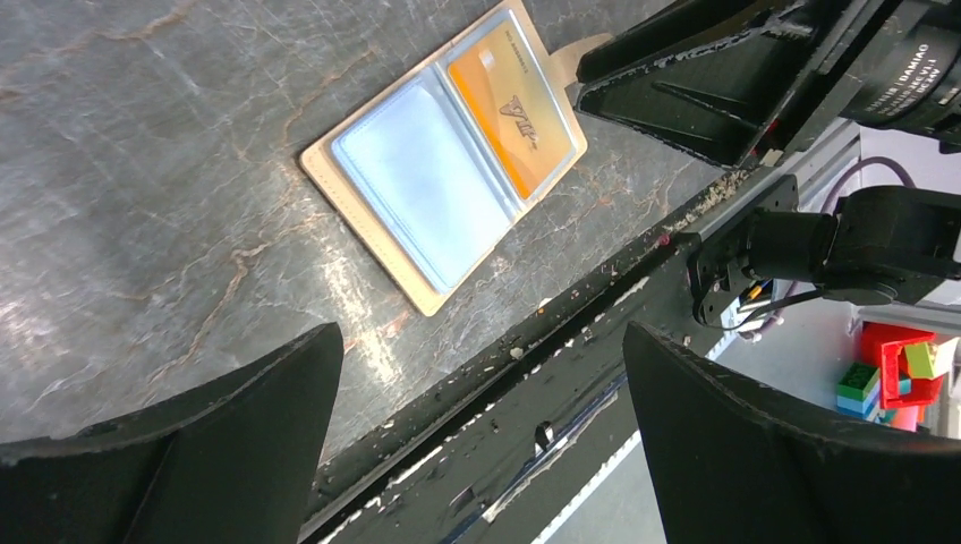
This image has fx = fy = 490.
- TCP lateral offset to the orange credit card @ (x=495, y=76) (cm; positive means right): 0.7
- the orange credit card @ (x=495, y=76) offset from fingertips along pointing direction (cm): 17.1
